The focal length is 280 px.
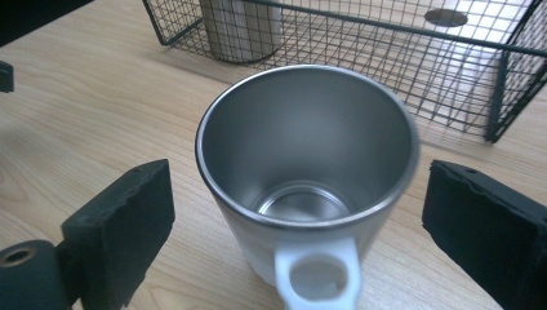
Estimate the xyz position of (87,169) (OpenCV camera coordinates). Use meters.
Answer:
(-0.163, 0.013, 0.244)

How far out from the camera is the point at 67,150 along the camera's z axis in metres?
0.262

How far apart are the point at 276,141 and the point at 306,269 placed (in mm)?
82

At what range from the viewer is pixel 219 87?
0.300 metres

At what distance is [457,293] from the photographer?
16.2cm

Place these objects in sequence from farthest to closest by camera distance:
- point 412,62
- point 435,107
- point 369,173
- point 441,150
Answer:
point 412,62, point 435,107, point 441,150, point 369,173

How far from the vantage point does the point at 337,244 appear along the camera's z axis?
0.089 meters

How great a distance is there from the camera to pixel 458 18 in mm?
347

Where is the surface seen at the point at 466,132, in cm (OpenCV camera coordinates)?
(16.1, -1.9, 23.2)

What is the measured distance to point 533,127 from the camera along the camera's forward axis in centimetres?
23.0

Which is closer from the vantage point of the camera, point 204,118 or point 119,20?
point 204,118

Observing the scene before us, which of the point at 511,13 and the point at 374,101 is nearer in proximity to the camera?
the point at 374,101

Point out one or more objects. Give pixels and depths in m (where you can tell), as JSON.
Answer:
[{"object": "steel-lined white mug", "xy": [308, 168], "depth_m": 0.176}, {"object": "black wire basket", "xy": [452, 71]}]

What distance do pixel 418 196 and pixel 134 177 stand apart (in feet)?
0.625

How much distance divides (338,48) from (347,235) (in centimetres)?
28.5

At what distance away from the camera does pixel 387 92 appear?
115mm

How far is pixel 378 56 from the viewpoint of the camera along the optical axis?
0.310 m

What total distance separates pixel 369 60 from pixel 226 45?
15.8 cm
